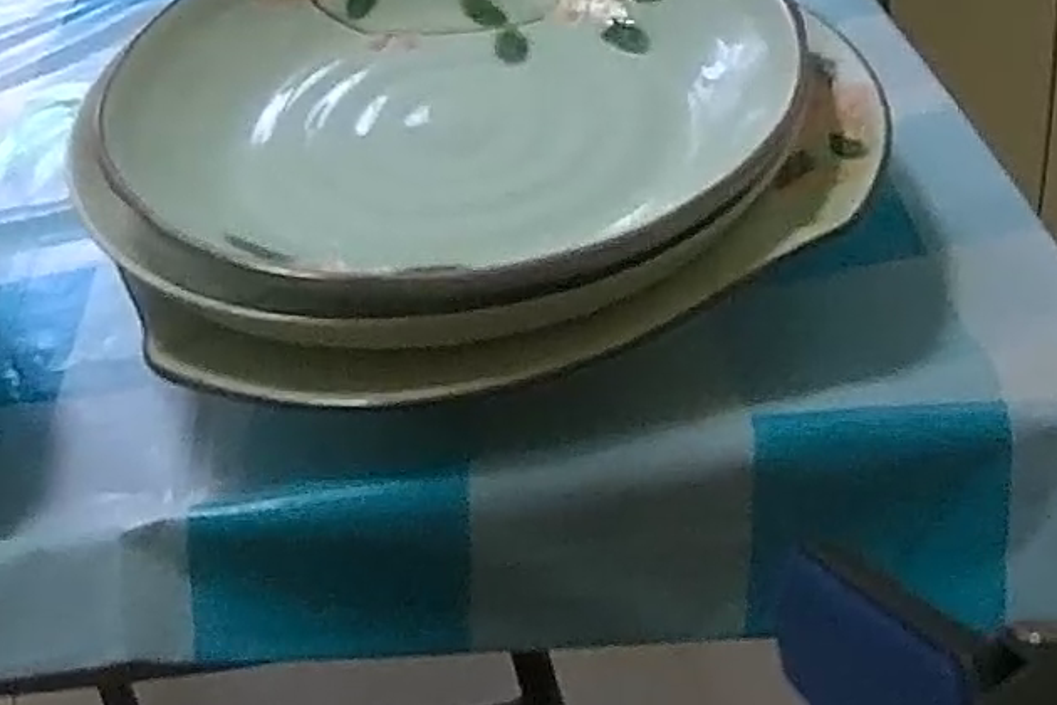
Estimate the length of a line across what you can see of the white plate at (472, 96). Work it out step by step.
Physical size ≈ 16.7 cm
Opposite edges: (104, 170), (801, 34)
Size in the image = √((801 - 104)² + (170 - 34)²) = 710 px
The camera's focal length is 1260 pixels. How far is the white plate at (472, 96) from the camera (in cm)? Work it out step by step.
Distance = focal length × physical size / size in the image = 1260 × 16.7 / 710 = 29.6 cm
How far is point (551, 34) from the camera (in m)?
0.327
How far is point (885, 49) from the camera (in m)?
0.337
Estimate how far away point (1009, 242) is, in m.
0.270
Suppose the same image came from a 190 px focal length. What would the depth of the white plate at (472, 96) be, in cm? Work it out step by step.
Distance = focal length × physical size / size in the image = 190 × 16.7 / 710 = 4.5 cm
